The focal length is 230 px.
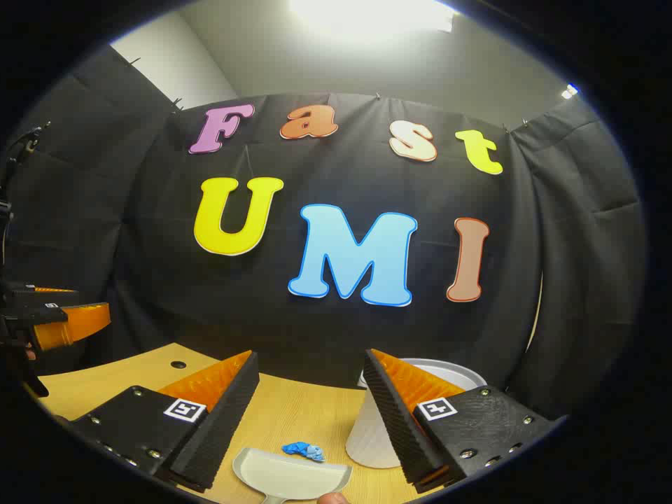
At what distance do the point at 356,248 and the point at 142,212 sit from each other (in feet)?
2.601

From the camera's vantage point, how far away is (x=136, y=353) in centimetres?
55.7

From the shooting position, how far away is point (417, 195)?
555 mm

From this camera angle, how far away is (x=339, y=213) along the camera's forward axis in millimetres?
556

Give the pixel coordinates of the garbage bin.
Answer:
(375, 433)

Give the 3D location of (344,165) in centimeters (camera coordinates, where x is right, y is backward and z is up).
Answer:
(2.8, -58.8, 26.6)

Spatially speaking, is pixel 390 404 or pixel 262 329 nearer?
pixel 390 404

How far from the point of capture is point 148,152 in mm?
676

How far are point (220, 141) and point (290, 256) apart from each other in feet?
1.802

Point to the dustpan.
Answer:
(292, 477)

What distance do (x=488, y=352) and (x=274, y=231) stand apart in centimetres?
71.3

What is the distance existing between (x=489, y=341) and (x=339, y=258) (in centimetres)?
49.9

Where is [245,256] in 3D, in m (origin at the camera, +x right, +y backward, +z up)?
(-0.237, -0.576, -0.010)

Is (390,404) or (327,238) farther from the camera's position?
(327,238)

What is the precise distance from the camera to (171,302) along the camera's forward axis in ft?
1.902

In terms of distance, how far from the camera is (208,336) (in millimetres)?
568

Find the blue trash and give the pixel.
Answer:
[304,450]

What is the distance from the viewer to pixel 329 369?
1.751ft

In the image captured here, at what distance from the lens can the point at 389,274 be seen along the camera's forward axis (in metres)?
0.524
